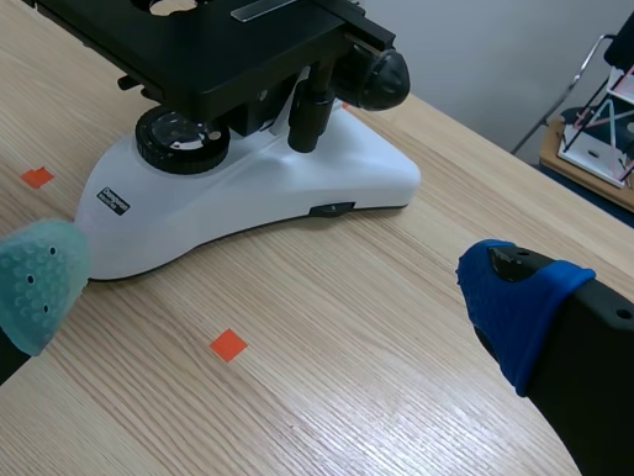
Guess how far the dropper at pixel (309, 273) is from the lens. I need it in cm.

I can't see the dropper here.

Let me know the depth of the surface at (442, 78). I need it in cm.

Depth: 139.4 centimetres.

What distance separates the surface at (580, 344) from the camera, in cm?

Estimated at 8.2 centimetres.

